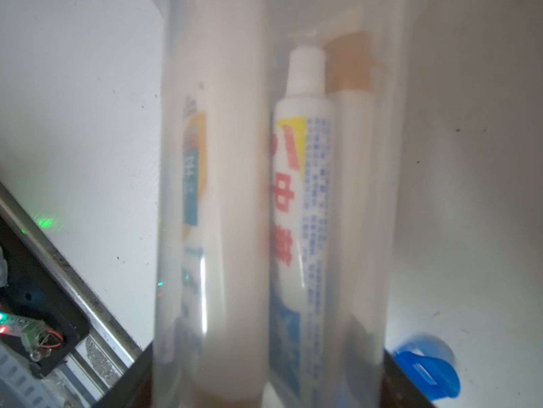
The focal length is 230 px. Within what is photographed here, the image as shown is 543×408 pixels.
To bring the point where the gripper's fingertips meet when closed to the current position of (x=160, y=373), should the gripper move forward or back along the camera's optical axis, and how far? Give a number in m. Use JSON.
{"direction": "back", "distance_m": 0.023}

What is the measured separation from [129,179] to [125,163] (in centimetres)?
1.1

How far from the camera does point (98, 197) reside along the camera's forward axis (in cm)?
15.5

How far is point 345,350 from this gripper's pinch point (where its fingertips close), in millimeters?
49

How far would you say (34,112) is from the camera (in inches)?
5.94

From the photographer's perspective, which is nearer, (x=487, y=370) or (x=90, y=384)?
(x=487, y=370)

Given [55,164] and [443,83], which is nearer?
[443,83]

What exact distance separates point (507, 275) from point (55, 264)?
29.8cm

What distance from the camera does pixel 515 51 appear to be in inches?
4.44

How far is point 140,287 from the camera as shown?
0.535 feet

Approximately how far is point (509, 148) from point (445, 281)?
2.81 inches

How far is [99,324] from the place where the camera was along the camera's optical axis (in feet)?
0.559

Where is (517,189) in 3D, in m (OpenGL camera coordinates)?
(0.125, 0.007, -0.123)

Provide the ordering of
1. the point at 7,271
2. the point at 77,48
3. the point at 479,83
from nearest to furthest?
the point at 479,83 < the point at 77,48 < the point at 7,271

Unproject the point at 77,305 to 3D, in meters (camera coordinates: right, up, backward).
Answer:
(-0.151, -0.074, -0.171)

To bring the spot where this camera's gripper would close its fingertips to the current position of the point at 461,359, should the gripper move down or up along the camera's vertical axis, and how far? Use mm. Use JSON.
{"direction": "down", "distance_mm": 36}

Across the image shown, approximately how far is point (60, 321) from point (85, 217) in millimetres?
76

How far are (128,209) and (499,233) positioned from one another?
22.2 cm

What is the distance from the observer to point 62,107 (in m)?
0.148

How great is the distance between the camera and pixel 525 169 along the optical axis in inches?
4.76

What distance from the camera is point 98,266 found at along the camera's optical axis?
16.5 cm

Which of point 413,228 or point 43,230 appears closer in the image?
point 413,228

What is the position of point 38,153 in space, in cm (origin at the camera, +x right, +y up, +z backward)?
(-17.0, 3.4, -15.6)

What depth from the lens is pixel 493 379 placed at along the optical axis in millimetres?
142

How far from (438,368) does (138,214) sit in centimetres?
20.4

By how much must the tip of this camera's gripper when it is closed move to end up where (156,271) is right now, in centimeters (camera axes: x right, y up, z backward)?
(-7.8, 0.5, -6.3)

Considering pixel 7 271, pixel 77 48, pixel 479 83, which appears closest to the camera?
pixel 479 83
